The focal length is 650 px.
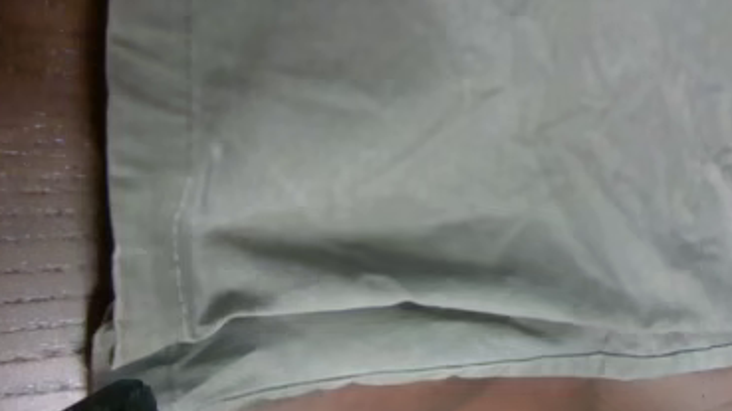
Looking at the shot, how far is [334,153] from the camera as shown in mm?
192

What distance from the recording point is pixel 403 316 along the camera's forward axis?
0.714 feet

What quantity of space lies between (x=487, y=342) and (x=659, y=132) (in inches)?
4.73

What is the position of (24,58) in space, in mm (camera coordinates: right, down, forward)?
(-74, -32, 150)

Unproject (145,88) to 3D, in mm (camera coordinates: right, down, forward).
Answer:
(-52, -28, 163)

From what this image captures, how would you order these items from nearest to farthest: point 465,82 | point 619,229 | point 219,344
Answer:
point 219,344 < point 465,82 < point 619,229

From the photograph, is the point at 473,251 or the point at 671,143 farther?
the point at 671,143

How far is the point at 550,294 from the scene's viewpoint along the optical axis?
0.252 metres

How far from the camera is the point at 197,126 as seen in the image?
171 millimetres

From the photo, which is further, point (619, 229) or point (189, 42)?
point (619, 229)

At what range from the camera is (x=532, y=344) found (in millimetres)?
253

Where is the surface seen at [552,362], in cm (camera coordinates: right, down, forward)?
(7.8, 6.5, 26.1)

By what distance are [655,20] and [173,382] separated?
0.222 meters

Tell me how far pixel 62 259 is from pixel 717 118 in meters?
0.274

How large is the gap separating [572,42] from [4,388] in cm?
20.2

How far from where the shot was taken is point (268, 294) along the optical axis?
191 mm

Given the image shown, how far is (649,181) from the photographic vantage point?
26.9 centimetres

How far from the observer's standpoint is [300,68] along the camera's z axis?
181 millimetres

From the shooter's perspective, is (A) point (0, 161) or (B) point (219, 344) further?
(B) point (219, 344)

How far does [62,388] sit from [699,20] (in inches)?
10.72

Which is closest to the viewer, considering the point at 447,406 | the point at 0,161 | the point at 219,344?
the point at 0,161

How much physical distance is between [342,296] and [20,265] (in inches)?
3.37

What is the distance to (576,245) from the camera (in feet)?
0.833
